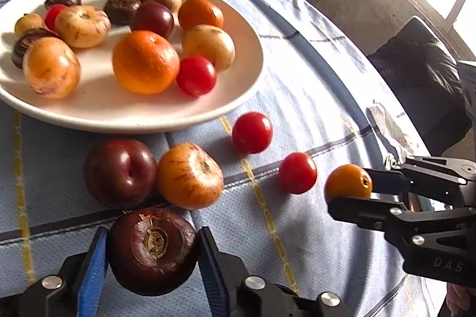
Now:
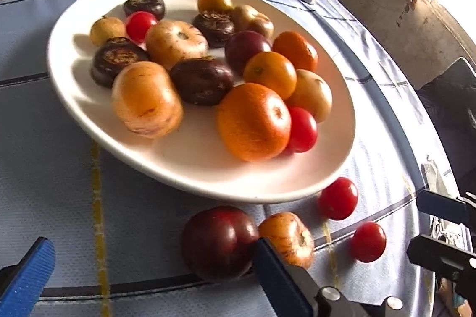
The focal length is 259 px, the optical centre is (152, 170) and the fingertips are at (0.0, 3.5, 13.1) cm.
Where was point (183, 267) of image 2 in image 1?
[95, 203]
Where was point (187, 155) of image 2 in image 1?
[90, 105]
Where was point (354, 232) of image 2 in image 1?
[279, 165]
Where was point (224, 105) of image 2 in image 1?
[114, 54]
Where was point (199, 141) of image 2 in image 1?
[102, 94]
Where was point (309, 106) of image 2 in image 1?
[206, 53]
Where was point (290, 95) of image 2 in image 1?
[185, 47]
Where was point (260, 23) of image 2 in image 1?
out of view
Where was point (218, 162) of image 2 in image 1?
[118, 104]
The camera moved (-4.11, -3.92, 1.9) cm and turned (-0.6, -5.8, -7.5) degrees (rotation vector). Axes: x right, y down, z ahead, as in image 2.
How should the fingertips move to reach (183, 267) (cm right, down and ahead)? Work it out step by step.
Match in image 1: (95, 203)
Lens distortion: small
With the camera's turn undone = (95, 203) rotated by (0.6, 5.8, 7.5) degrees = (118, 194)
Parallax in y = 194 − 267 = -73 px
Pixels from centre = 194 − 170 = 24 px
Depth = (focal length × move down − pixels from centre × move ahead) ÷ parallax = (259 × (-3.92) − 24 × 1.9) ÷ (-73) = (-1015.28 − 45.6) ÷ (-73) = -1060.88 ÷ (-73) = 14.5 cm
Right of the camera ≈ 1.8 cm
Down from the camera ≈ 5.7 cm
From the fingertips = (right, down, depth) − fingertips = (1.8, 5.7, 14.5) − (0.0, 3.5, 13.1) = (1.8, 2.2, 1.4) cm
Between the fingers? no
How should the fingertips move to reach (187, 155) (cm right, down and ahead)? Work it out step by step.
Match in image 1: (90, 105)
Lens distortion: small
With the camera's turn undone = (90, 105) rotated by (0.6, 5.8, 7.5) degrees = (126, 98)
Parallax in x = 126 − 187 = -61 px
Pixels from centre = 126 − 152 = -26 px
Depth = (focal length × move right − pixels from centre × move ahead) ÷ parallax = (259 × (-4.11) − (-26) × 1.9) ÷ (-61) = (-1064.49 − (-49.4)) ÷ (-61) = -1015.09 ÷ (-61) = 16.6 cm
Right of the camera = (x − centre x) × depth ÷ focal length = (187 − 152) × 16.6 ÷ 259 = 2.2 cm
Down from the camera = (y − centre y) × depth ÷ focal length = (155 − 170) × 16.6 ÷ 259 = -1.0 cm
From the fingertips = (right, down, depth) − fingertips = (2.2, -1.0, 16.6) − (0.0, 3.5, 13.1) = (2.2, -4.5, 3.5) cm
Between the fingers? no
